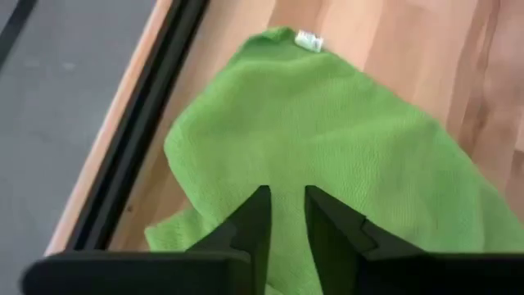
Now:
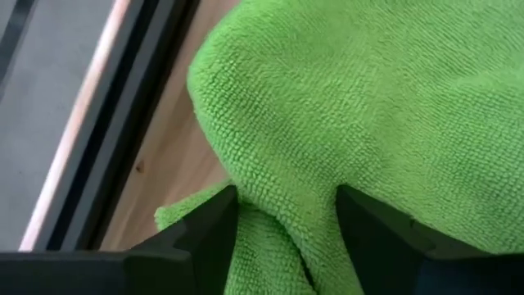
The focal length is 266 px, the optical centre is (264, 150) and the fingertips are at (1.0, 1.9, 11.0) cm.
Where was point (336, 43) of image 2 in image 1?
[249, 120]
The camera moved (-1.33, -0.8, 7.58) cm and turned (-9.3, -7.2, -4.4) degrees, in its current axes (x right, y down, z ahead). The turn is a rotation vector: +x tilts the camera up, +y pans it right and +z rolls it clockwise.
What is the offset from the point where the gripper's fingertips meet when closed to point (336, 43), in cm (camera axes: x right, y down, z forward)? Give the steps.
Match in image 1: (249, 120)
Lens distortion: small
Without the rotation = (249, 120) rotated by (9.3, 7.2, 4.4) degrees = (287, 75)
Shift in x = 287 − 336 = -49 px
Pixels from centre = 287 − 264 = 23 px
Depth = (focal length × move right − pixels from centre × move ahead) / shift = (266 × (-1.33) − 23 × 7.58) / (-49) = (-353.78 − 174.34) / (-49) = -528.12 / (-49) = 10.8 cm
Right of the camera = (x − centre x) × depth / focal length = (336 − 264) × 10.8 / 266 = 2.9 cm
Down from the camera = (y − centre y) × depth / focal length = (43 − 150) × 10.8 / 266 = -4.3 cm
From the fingertips = (right, down, depth) − fingertips = (2.9, -4.3, 10.8) − (1.0, 1.9, 11.0) = (1.9, -6.2, -0.2) cm
Between the fingers? no
